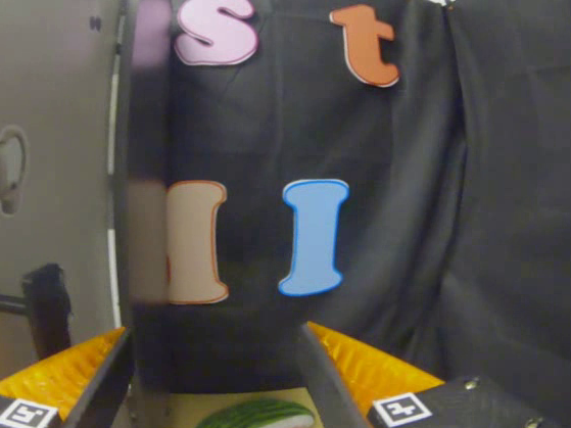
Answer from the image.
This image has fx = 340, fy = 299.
Operator: Can you tell me which is farther away, the spot at (179, 62) or the spot at (460, 327)? Reply in plain English.
Robot: The spot at (460, 327) is deeper.
Operator: From where this photo was taken, how far away is the spot at (46, 129), in inches? Reply in plain English.
Robot: 6.8 in from the camera.
Operator: How far is the spot at (283, 55) away from the spot at (46, 129), in inches? Reply in plain English.
Robot: About 26.9 in.
Operator: How far from the spot at (179, 62) is the spot at (212, 255), in inches? Reply in plain English.
Robot: Roughly 20.7 in in a straight line.
Operator: What's the spatial distance between the spot at (425, 284) and the spot at (268, 42), in inches? Reply in plain English.
Robot: Approximately 34.4 in.
Operator: Does the spot at (268, 42) lie beyond 40 in of the camera?
Robot: no
Operator: Is the spot at (283, 55) less than 20 in away from where the picture was taken?
Robot: no
